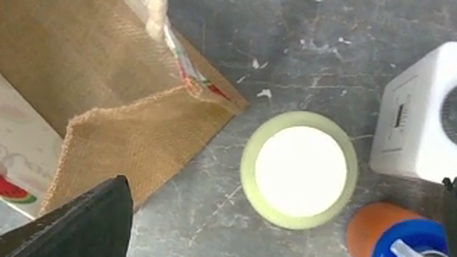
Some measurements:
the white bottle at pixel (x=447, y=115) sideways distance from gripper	7.9 centimeters right
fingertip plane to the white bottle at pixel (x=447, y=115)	9.4 centimeters
